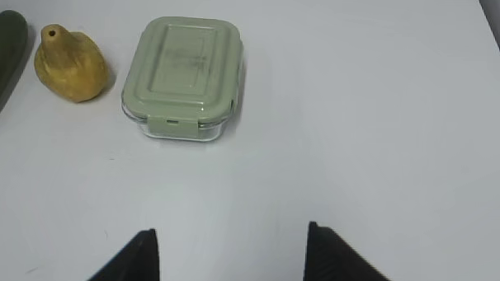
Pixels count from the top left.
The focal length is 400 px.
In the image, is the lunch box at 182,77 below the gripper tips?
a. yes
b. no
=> b. no
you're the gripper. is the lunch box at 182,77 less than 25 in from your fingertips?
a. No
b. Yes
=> b. Yes
